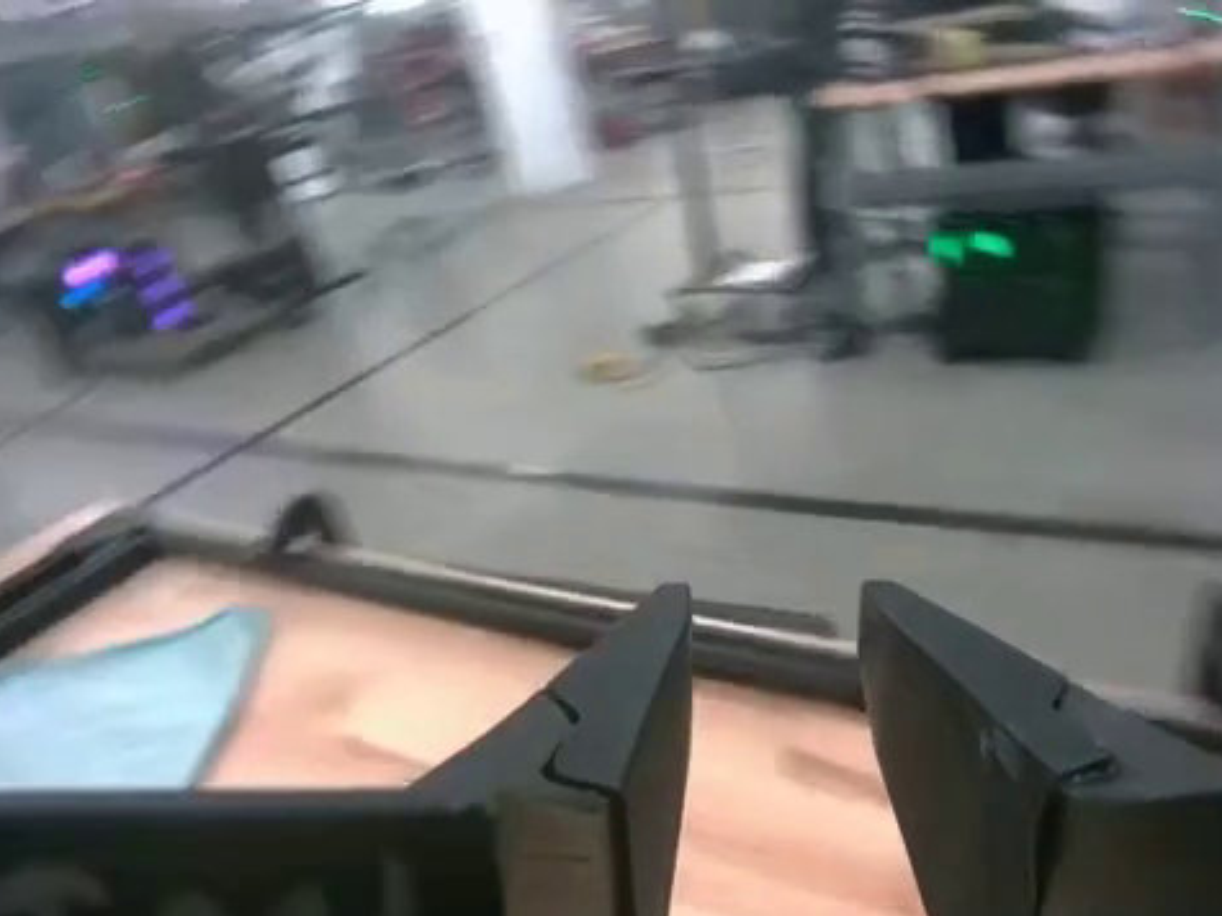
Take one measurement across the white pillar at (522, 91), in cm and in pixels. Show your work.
True size ≈ 59.9 cm
Endpoints: (487, 101), (577, 78)
Size in the image = sqrt((577 - 487)^2 + (101 - 78)^2) = 93 px
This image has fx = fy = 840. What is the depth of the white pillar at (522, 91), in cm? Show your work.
Distance = focal length * true size / size in the image = 840 * 59.9 / 93 = 541.0 cm
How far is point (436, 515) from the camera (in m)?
2.37
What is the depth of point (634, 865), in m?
0.06
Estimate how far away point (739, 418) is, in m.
2.62
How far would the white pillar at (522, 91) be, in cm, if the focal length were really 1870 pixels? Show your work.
Distance = focal length * true size / size in the image = 1870 * 59.9 / 93 = 1204.4 cm
